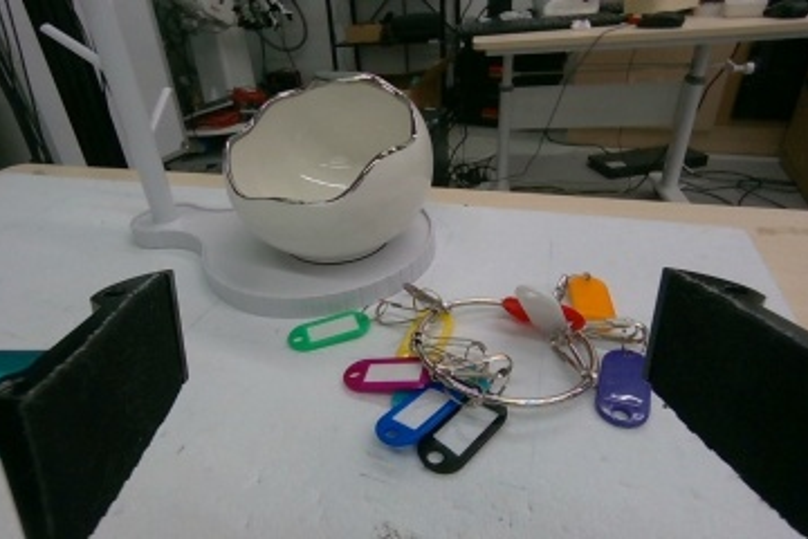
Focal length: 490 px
<question>how far away is the white egg-shaped bowl @ (331, 158) from the camera in this shot
(Unit: millimetres) Format: JSON</question>
<answer>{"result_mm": 362}</answer>
<question>Quick one: is the white egg-shaped bowl @ (331, 158) under 60 millimetres wide? Format: JSON</question>
<answer>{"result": false}</answer>
